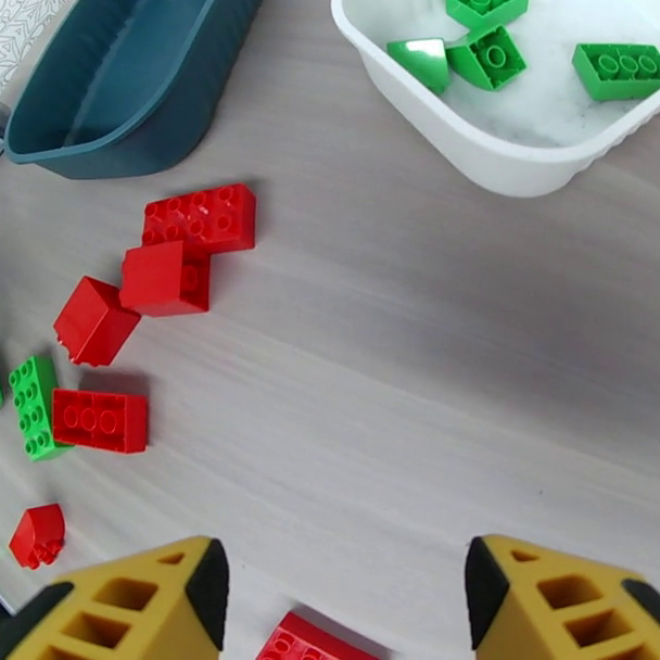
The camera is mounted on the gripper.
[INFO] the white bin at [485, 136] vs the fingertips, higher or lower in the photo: higher
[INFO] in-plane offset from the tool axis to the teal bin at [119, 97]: left: 7.2 inches; up: 4.7 inches
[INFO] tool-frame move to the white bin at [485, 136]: right: 1.9 inches; up: 3.1 inches; forward: 4.6 inches
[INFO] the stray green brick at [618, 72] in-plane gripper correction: right: 5.8 inches; up: 5.1 inches
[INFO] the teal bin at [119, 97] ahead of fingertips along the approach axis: 10.7 inches
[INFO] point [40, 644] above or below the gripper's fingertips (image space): below
